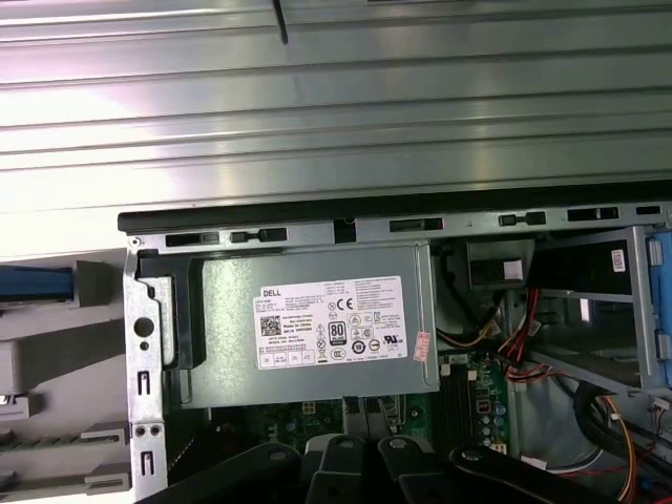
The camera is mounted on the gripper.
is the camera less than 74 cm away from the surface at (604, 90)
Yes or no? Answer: yes
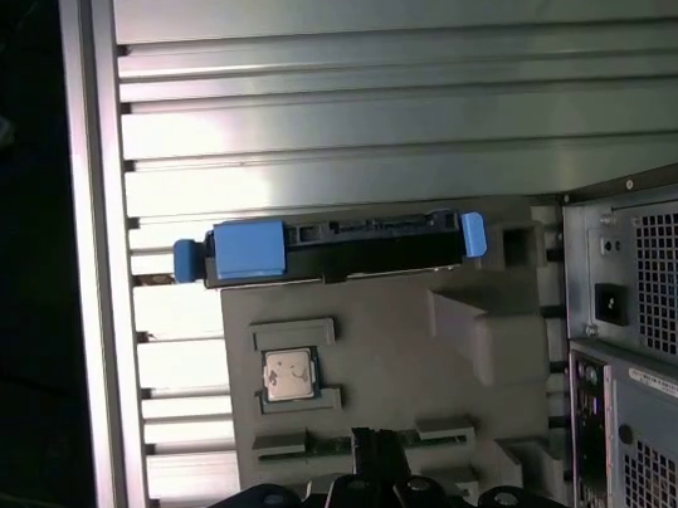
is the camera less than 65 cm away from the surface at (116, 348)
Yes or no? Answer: yes
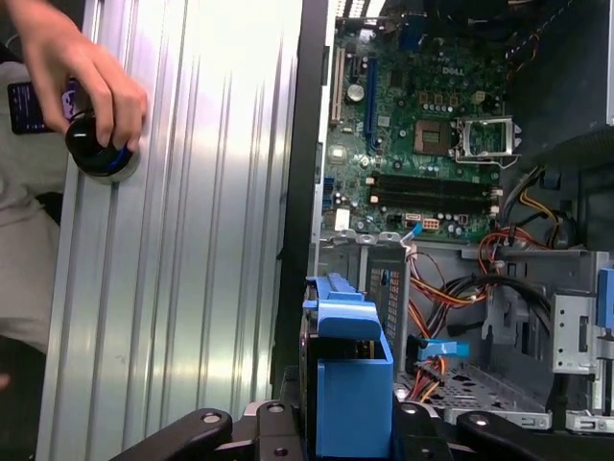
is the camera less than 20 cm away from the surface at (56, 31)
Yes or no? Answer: no
